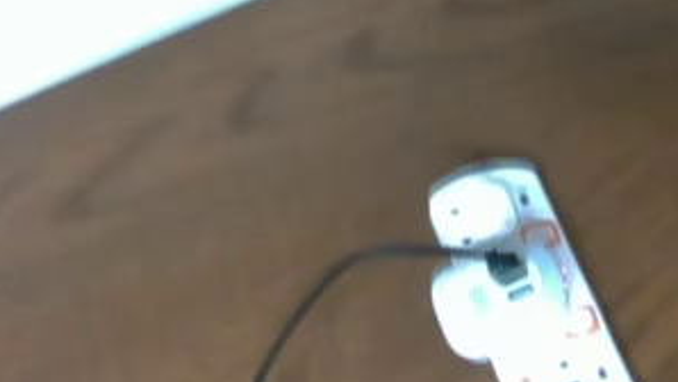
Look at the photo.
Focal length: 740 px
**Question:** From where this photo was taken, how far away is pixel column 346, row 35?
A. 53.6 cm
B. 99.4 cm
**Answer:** A

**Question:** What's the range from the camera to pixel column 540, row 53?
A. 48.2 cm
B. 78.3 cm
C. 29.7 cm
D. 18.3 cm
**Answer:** A

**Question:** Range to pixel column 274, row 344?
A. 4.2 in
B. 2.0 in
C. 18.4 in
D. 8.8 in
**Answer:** C

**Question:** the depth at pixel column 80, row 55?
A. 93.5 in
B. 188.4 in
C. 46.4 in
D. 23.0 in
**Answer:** D

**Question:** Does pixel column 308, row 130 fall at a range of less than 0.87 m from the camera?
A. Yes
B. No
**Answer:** A

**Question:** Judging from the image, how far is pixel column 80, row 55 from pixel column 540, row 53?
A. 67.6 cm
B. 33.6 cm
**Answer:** B

